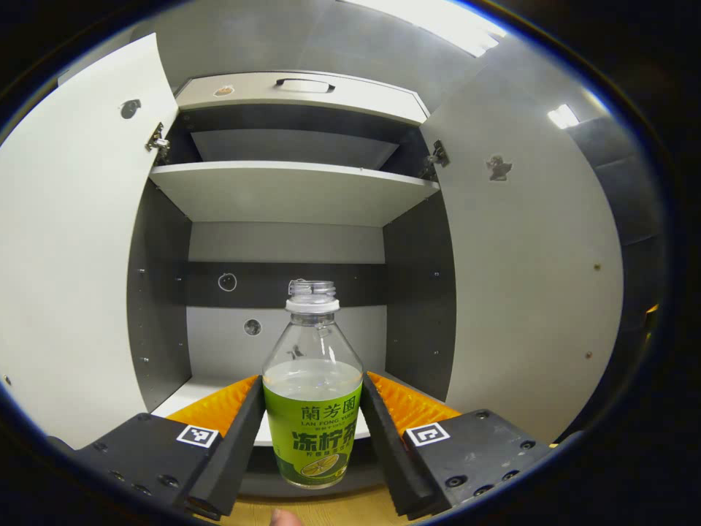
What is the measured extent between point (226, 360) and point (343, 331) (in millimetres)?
296

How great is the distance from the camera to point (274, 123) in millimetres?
372

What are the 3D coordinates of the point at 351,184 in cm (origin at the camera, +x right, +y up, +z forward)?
(0.6, 15.5, 38.9)

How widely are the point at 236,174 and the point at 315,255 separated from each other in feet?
0.991

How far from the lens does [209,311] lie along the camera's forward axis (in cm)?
45.1

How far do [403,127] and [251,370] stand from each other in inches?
27.82

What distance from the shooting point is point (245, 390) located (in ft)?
0.355

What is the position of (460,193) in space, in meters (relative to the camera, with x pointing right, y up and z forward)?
(0.178, 0.123, 0.328)

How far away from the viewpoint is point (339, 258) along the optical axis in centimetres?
58.1

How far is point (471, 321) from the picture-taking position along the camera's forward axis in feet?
0.995

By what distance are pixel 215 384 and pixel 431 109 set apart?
2.734 ft

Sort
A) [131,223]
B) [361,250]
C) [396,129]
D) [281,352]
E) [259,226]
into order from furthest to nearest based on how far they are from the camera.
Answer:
1. [361,250]
2. [259,226]
3. [396,129]
4. [131,223]
5. [281,352]

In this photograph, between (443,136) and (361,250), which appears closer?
(443,136)

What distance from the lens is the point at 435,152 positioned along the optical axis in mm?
365

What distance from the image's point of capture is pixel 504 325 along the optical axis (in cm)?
24.3

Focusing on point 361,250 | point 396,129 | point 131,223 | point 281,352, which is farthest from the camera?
point 361,250

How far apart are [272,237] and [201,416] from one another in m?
0.505

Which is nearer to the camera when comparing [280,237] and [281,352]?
[281,352]

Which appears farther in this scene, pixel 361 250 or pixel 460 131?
pixel 361 250

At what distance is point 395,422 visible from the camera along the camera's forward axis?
82 mm

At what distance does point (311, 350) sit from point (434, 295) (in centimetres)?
34.4

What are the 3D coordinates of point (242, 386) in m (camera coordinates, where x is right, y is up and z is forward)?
(-0.061, -0.086, 0.111)

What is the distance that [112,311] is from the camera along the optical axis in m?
0.152
